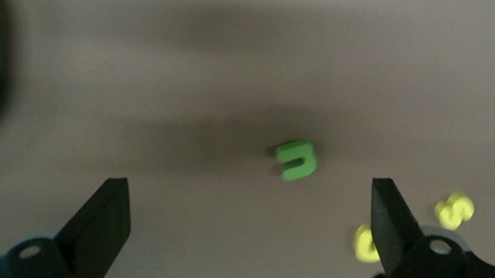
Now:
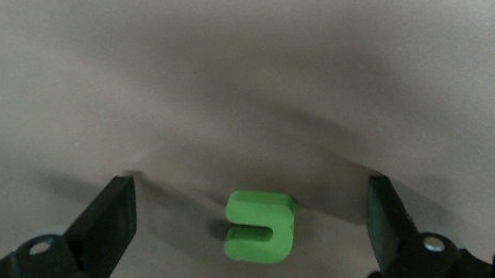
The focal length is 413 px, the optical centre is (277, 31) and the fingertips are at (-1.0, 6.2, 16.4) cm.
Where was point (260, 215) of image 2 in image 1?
[295, 153]
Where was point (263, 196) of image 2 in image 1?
[295, 143]
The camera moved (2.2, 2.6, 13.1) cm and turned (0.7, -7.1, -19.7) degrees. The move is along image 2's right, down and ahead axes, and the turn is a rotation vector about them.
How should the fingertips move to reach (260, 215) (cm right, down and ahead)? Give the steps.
In image 1: (295, 153)
Lens distortion: small
Without the rotation = (295, 153) rotated by (-0.7, 7.1, 19.7) degrees = (302, 167)
Shift in y = 167 - 215 = -48 px
Pixels from centre = 167 - 31 = 136 px
Depth = (focal length * move down - pixels from centre * move ahead) / shift = (413 * 2.6 - 136 * 13.1) / (-48) = (1073.8 - 1781.6) / (-48) = -707.8 / (-48) = 14.7 cm
Right of the camera = (x - centre x) * depth / focal length = (260 - 277) * 14.7 / 413 = -0.6 cm
Down from the camera = (y - centre y) * depth / focal length = (215 - 31) * 14.7 / 413 = 6.5 cm
Offset = (right, down, depth) - fingertips = (-0.6, 6.5, 14.7) - (-1.0, 6.2, 16.4) = (0.4, 0.3, -1.7) cm
If I closed now, would that point be between the fingertips? yes
